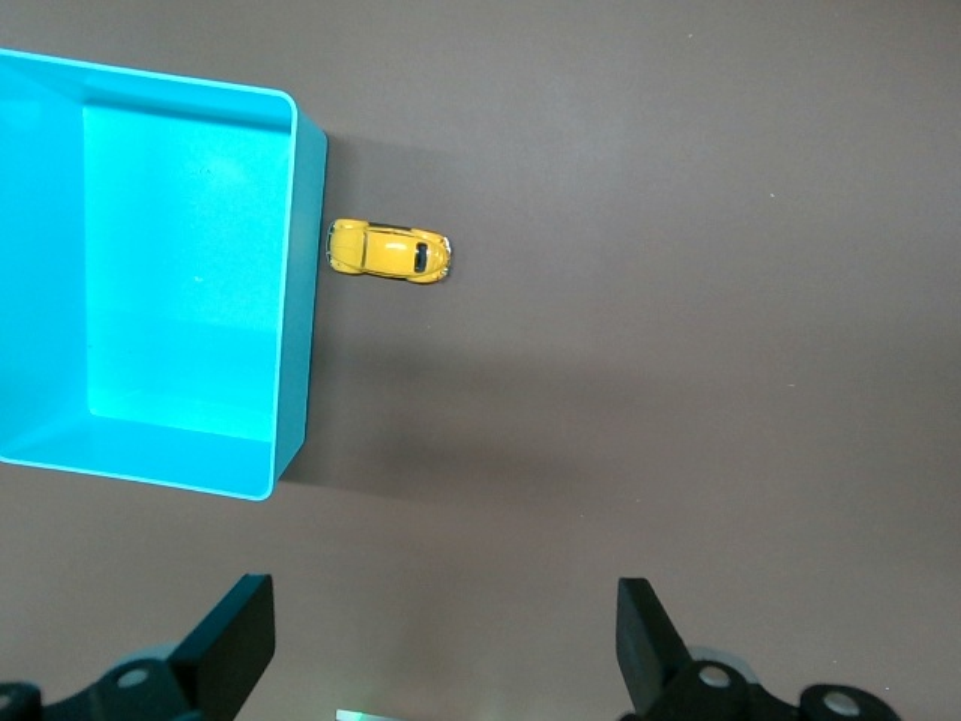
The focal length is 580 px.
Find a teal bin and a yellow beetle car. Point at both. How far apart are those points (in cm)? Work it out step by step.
Teal bin: pixel (161, 196), depth ≈ 53.3 cm
Yellow beetle car: pixel (388, 251), depth ≈ 50.4 cm
Difference across the image ≈ 22.3 cm
Depth difference = 53.3 − 50.4 = 2.9 cm
Straight-line distance = √(difference across the image² + depth difference²) = √(22.3² + 2.9²) = 22.5 cm
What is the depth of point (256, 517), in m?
0.602
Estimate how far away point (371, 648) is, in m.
0.631
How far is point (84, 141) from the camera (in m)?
0.525
